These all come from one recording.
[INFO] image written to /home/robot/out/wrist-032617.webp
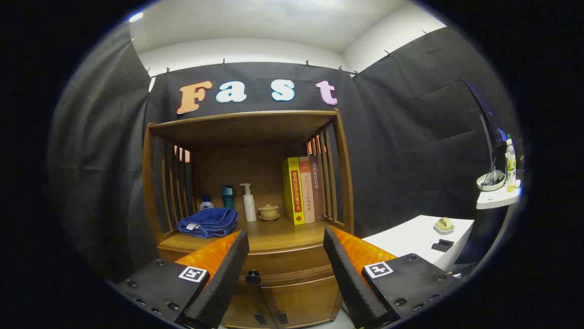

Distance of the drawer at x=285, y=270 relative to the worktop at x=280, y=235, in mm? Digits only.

143

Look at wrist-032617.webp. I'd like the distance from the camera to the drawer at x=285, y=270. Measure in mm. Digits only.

349

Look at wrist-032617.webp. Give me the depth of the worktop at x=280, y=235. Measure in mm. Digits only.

475

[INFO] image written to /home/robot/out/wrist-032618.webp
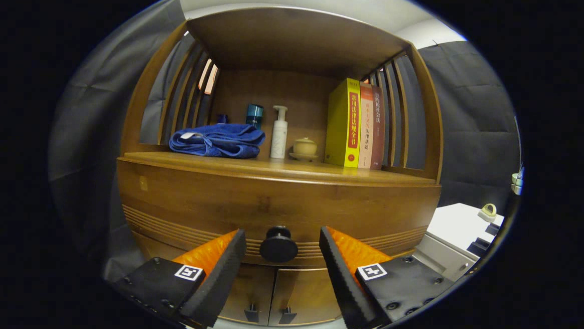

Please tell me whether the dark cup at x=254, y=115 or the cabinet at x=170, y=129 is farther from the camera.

dark cup

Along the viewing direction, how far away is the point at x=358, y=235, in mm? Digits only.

204

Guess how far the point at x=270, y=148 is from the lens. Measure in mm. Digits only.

578

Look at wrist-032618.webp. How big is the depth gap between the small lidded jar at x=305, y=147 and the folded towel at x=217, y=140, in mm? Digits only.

226

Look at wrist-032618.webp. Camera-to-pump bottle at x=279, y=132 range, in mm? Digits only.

543

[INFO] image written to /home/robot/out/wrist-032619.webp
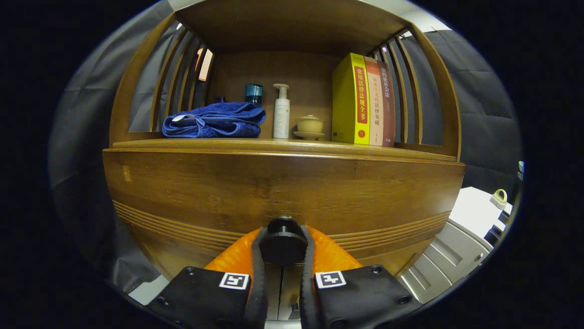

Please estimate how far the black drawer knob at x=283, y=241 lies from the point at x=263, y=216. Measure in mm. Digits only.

49

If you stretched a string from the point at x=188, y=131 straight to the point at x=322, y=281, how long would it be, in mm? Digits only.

312

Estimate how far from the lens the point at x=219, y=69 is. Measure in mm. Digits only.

484

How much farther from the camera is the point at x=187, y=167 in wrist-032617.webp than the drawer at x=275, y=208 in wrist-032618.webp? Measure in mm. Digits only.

480

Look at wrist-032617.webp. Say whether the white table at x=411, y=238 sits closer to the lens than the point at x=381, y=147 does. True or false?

True

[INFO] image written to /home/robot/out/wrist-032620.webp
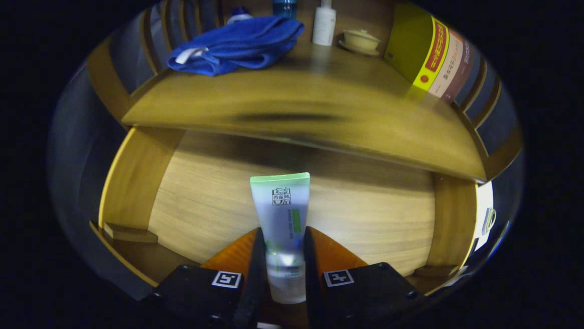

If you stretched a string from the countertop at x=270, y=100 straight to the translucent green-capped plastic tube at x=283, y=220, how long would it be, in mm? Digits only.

121

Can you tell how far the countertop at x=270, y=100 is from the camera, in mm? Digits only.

143

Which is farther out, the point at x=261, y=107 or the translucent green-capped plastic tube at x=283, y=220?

point at x=261, y=107

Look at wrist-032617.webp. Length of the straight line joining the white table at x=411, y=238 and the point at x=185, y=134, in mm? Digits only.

984

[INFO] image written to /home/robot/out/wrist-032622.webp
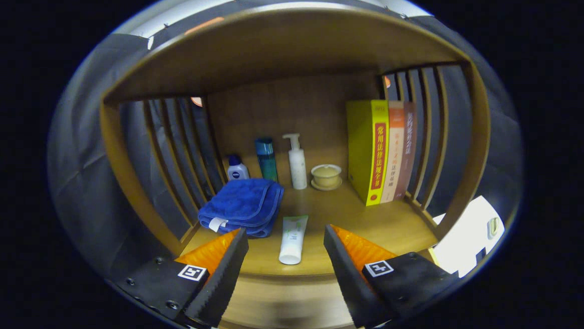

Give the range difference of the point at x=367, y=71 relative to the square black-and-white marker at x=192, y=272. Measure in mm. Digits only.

262

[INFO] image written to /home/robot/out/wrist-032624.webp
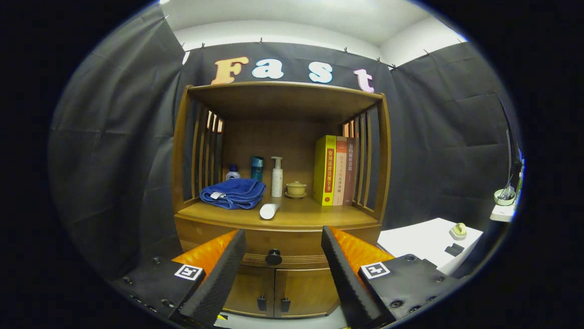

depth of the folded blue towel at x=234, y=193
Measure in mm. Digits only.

485

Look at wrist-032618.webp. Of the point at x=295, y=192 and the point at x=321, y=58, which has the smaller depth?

point at x=295, y=192

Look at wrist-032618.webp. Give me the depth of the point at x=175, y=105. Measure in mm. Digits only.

329

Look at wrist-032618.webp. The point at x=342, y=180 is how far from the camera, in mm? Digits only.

197

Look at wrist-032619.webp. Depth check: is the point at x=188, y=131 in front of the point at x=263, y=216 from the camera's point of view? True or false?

False

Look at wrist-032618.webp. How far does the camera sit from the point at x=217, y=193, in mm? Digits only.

181

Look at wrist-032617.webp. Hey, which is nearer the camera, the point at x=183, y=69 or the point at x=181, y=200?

point at x=181, y=200

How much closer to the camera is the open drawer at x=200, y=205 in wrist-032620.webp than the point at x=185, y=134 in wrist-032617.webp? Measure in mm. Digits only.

277

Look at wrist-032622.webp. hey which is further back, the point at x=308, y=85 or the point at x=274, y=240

point at x=308, y=85

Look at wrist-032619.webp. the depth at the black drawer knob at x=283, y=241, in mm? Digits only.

113

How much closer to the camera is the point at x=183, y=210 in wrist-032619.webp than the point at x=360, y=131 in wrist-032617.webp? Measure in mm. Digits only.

1503

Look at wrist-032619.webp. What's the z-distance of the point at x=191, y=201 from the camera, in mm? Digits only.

150

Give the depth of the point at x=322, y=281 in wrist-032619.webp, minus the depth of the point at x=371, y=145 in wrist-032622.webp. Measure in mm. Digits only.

-239

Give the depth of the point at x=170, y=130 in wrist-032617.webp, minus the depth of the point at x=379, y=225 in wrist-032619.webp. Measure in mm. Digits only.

255

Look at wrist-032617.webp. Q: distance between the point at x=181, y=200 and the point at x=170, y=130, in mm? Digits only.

329

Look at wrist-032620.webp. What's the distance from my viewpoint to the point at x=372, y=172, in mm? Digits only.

250

